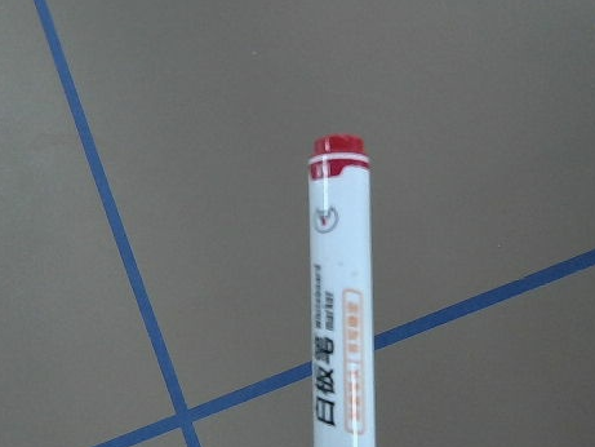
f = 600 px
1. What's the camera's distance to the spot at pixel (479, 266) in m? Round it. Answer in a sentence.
In camera coordinates, the spot at pixel (479, 266) has a depth of 0.43 metres.
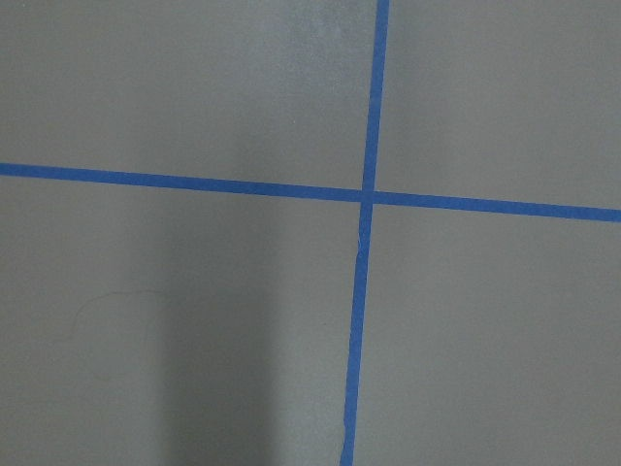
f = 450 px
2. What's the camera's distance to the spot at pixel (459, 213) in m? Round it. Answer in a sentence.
In camera coordinates, the spot at pixel (459, 213) has a depth of 0.37 metres.
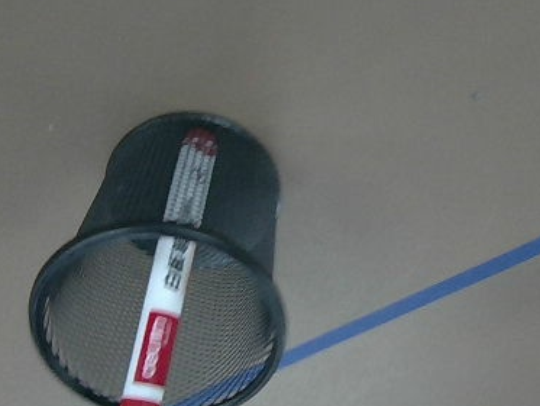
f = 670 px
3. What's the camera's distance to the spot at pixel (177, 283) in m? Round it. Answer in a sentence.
In camera coordinates, the spot at pixel (177, 283) has a depth of 0.23 metres.
